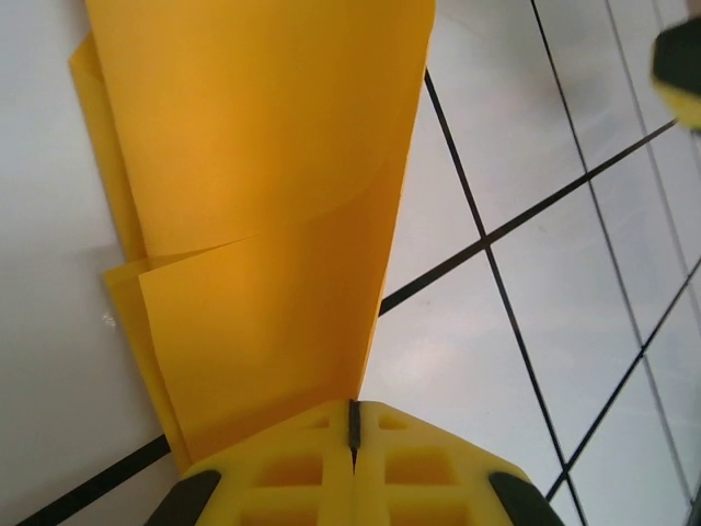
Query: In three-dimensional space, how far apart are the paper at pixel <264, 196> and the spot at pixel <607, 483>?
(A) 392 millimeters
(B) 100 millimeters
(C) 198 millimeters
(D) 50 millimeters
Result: C
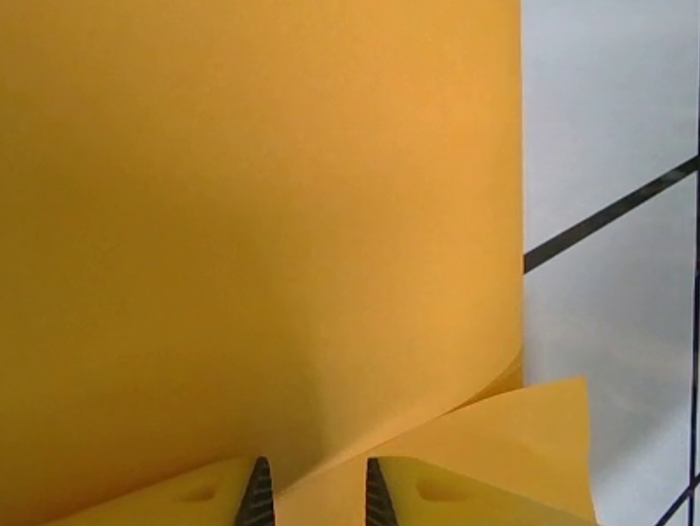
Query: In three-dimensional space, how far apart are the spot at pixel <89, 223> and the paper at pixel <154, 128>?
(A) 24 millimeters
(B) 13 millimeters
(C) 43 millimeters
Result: B
